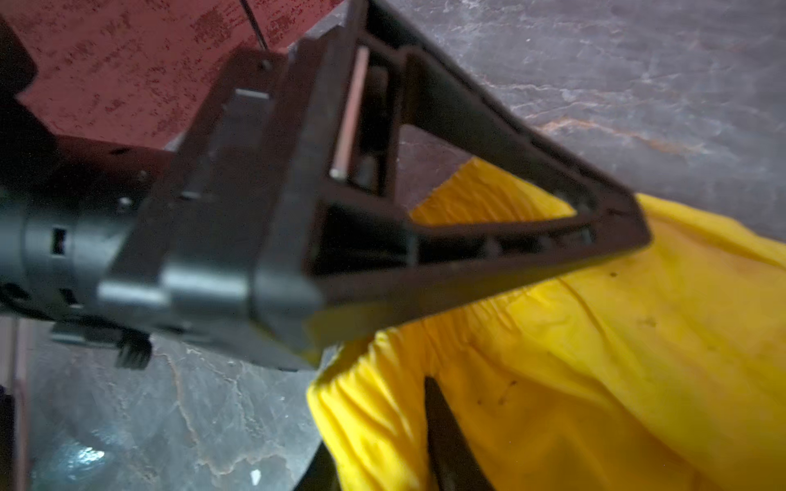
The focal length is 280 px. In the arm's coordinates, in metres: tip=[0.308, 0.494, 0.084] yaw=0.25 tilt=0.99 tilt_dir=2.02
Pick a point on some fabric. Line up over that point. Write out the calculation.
Fabric: at (610, 377)
Spot straight below the gripper: (420, 396)
Gap right in the picture ≈ 0.086 m
Gap up in the picture ≈ 0.006 m
Picture right, in the arm's axes = (cos(yaw), sin(yaw)) = (cos(0.25), sin(0.25)) = (0.969, 0.247)
Picture up, in the arm's axes = (-sin(yaw), cos(yaw)) = (-0.247, 0.969)
Move = gap right × picture right + gap up × picture up = 0.086 × (0.969, 0.247) + 0.006 × (-0.247, 0.969) = (0.082, 0.027) m
Goal = tip + move = (0.308, 0.494) + (0.082, 0.027) = (0.390, 0.521) m
Distance to move = √(0.082² + 0.027²) = 0.086 m
Lined up before moving (within 0.02 m)? 0.086 ≥ 0.02, so no
